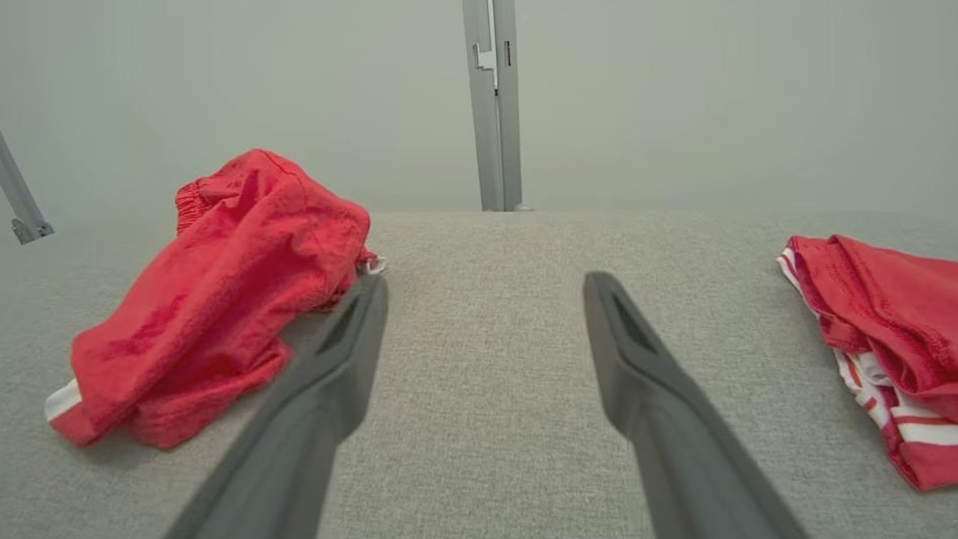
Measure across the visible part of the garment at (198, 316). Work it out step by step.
Physical size ≈ 18.6 cm
Opposite edges: (90, 443), (314, 182)
Size in pixels = √((314 − 90)² + (443 − 182)²) = 344 px
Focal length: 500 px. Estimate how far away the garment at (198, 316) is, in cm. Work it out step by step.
Depth = focal length × physical size ÷ size in pixels = 500 × 18.6 ÷ 344 = 27.0 cm
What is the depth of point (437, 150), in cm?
82.4
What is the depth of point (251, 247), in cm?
28.3
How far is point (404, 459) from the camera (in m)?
0.250
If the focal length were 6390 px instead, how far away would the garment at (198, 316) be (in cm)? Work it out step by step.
Depth = focal length × physical size ÷ size in pixels = 6390 × 18.6 ÷ 344 = 345.5 cm
